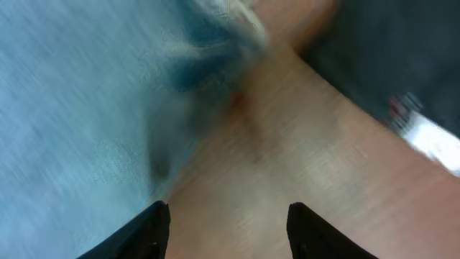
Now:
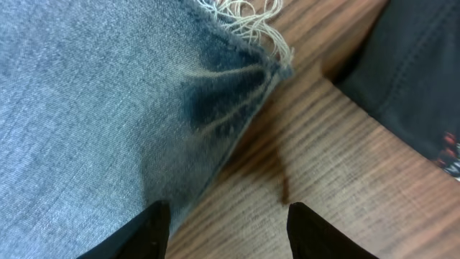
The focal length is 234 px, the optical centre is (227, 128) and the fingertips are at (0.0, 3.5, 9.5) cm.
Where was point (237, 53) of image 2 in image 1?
[217, 30]
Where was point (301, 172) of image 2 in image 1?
[273, 136]
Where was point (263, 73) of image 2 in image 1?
[241, 49]
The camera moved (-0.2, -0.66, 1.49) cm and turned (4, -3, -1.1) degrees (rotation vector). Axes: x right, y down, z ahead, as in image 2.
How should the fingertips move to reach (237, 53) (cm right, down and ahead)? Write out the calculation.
Same point in image 1: (217, 30)
Lens distortion: small
Corrected for the turn = (217, 30) rotated by (-4, 3, 1.1) degrees = (231, 49)
Parallax in x = 231 - 237 = -6 px, too small to triangulate
Depth by eye: about 8.9 cm
Right of the camera = (x - centre x) * depth / focal length = (237 - 227) * 8.9 / 234 = 0.4 cm
Down from the camera = (y - centre y) * depth / focal length = (53 - 128) * 8.9 / 234 = -2.9 cm
Offset = (right, down, depth) - fingertips = (0.4, -2.9, 8.9) - (0.0, 3.5, 9.5) = (0.4, -6.4, -0.6) cm
If I closed now, would that point be between the fingertips? no
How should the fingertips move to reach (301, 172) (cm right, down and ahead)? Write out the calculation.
Same point in image 1: (273, 136)
Lens distortion: small
Corrected for the turn = (273, 136) rotated by (-4, 3, 1.1) degrees = (286, 154)
Parallax in y = 154 - 172 = -18 px
Pixels from centre = 154 - 128 = 26 px
Depth = (focal length * move down - pixels from centre * move ahead) / parallax = (234 * (-0.66) - 26 * 1.49) / (-18) = (-154.44 - 38.74) / (-18) = -193.18 / (-18) = 10.7 cm
Right of the camera = (x - centre x) * depth / focal length = (301 - 227) * 10.7 / 234 = 3.4 cm
Down from the camera = (y - centre y) * depth / focal length = (172 - 128) * 10.7 / 234 = 2.0 cm
Offset = (right, down, depth) - fingertips = (3.4, 2.0, 10.7) - (0.0, 3.5, 9.5) = (3.4, -1.5, 1.2) cm
If I closed now, would that point be between the fingertips? no
